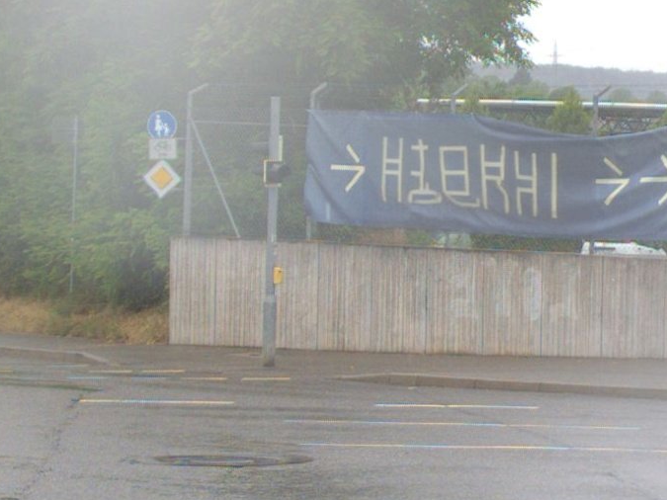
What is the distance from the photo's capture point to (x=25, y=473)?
2198cm

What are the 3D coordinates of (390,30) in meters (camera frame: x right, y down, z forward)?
(0.81, -3.10, 48.06)

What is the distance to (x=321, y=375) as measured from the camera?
38.8 m

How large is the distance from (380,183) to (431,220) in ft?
3.58

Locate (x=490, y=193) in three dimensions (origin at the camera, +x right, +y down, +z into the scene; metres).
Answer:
(2.02, -0.72, 43.45)

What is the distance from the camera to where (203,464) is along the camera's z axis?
2322 cm

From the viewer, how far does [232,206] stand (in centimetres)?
4943

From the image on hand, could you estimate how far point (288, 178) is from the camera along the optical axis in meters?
49.2

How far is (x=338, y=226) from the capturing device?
49.2 m

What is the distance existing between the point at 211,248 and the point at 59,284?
16793mm

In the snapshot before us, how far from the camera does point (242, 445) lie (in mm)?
25599

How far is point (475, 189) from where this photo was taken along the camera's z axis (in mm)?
43561

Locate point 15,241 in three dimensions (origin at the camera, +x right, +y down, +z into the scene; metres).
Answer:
(-6.13, -0.17, 65.73)

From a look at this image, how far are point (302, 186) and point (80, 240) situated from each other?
18.6 m

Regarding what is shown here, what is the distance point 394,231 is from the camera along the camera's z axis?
49217 mm
